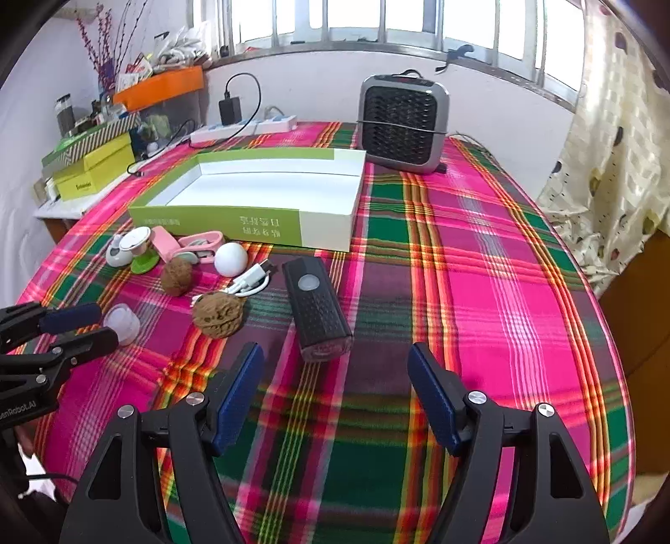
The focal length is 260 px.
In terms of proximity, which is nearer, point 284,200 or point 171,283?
point 171,283

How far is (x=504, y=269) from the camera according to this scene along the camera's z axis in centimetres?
19.0

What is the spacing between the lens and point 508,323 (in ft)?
0.502

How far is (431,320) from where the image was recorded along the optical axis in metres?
0.157

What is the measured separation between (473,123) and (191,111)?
0.764m

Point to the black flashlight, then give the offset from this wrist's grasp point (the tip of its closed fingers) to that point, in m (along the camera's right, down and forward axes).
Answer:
[317, 308], offset (-0.009, -0.022, 0.008)

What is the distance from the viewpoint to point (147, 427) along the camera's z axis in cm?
5.7

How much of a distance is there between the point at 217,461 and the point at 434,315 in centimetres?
15.6

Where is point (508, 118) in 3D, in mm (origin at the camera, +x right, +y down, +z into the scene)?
(430, -400, 429)

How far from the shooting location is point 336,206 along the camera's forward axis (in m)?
0.245

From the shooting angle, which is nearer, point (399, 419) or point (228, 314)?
point (399, 419)

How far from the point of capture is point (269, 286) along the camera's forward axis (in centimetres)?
17.8

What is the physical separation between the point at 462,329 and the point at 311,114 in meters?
0.642

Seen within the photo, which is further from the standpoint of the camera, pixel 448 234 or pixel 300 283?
pixel 448 234

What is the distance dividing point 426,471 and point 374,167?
13.23 inches

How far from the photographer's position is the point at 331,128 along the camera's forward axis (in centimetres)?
49.0

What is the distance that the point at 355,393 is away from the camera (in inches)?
4.97

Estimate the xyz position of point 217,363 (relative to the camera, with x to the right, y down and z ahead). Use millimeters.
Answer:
(-68, 49, 136)
